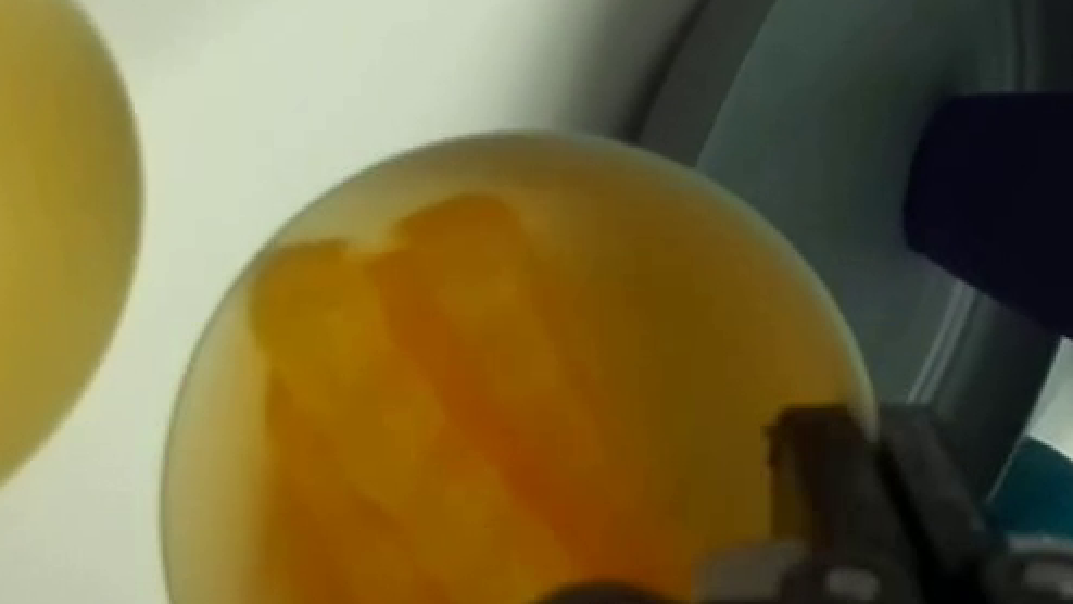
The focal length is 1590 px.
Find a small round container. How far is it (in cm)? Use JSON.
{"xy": [518, 340], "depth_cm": 16.4}
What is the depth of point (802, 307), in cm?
17.1
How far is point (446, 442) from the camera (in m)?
0.161
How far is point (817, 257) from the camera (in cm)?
45.1
